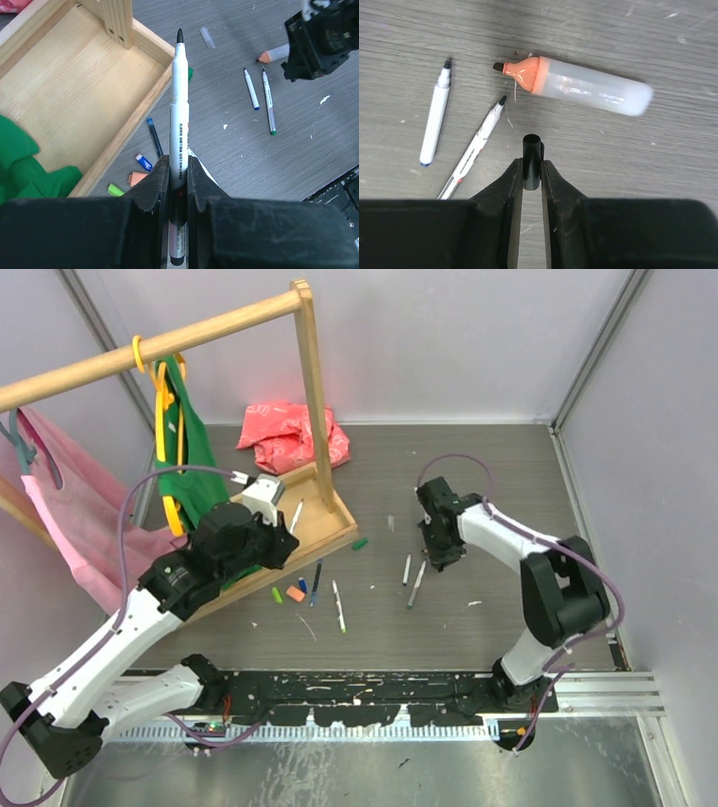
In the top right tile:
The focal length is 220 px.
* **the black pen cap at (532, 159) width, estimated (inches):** 0.5
